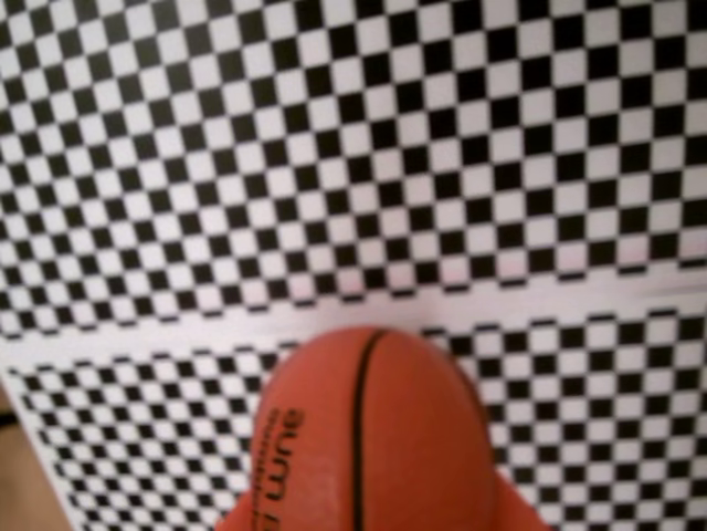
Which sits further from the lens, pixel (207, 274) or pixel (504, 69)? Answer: Pixel (207, 274).
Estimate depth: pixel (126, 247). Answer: 4 inches.
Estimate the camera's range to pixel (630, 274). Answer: 3 inches.
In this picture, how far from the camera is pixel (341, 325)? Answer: 4 inches.
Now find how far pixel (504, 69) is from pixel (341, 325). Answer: 3 inches.
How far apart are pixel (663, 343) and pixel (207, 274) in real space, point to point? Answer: 4 inches.
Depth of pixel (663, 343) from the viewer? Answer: 4 inches.
